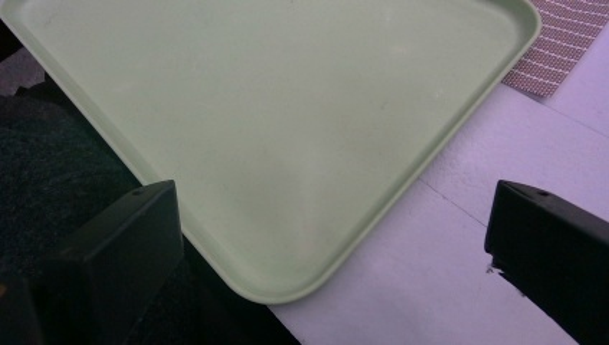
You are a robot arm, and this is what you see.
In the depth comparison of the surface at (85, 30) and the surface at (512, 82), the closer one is the surface at (512, 82).
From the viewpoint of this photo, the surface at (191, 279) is 16.8cm away.
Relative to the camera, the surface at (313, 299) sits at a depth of 15.9cm.
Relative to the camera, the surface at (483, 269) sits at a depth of 15.7cm.
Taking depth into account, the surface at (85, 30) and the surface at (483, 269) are 34.5cm apart.
